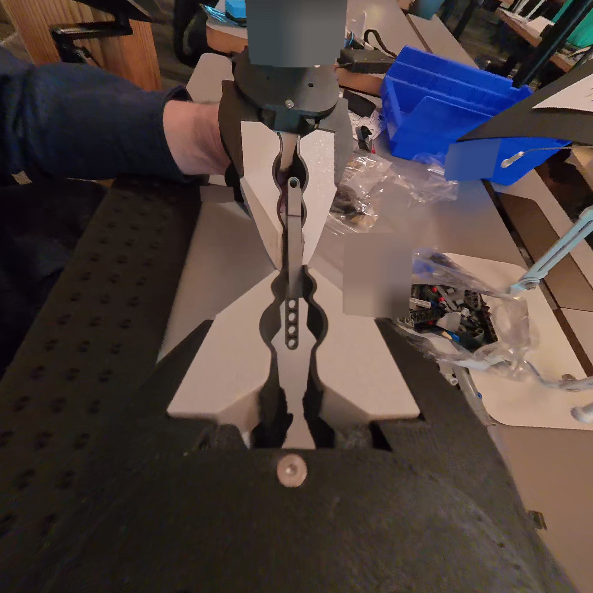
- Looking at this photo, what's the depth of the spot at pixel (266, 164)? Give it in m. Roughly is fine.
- I'd say 0.16 metres.
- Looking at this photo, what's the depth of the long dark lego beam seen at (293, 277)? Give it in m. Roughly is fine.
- I'd say 0.14 metres.
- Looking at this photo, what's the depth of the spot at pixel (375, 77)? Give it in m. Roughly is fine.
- I'd say 0.57 metres.
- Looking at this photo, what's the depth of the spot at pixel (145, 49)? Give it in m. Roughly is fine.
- I'd say 0.53 metres.
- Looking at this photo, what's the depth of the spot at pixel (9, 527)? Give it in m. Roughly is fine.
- I'd say 0.15 metres.
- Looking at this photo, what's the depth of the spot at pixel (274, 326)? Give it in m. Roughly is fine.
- I'd say 0.11 metres.
